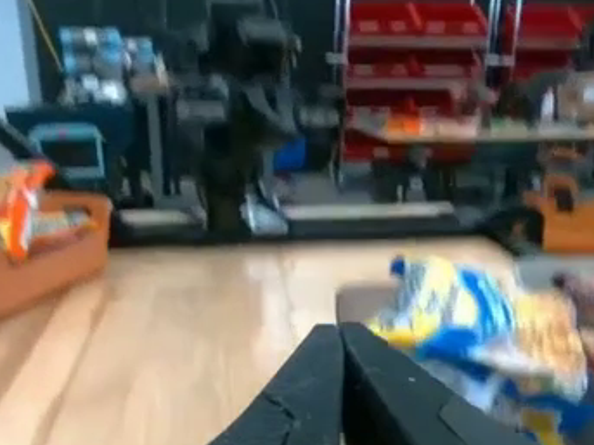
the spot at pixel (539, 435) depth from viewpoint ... 258 millimetres
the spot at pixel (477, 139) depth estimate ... 3076 millimetres
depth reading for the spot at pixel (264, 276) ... 656 millimetres
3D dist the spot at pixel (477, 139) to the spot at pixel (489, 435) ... 3194 millimetres
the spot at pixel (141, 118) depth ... 2731 millimetres
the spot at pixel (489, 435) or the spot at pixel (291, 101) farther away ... the spot at pixel (291, 101)
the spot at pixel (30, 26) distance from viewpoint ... 4514 millimetres
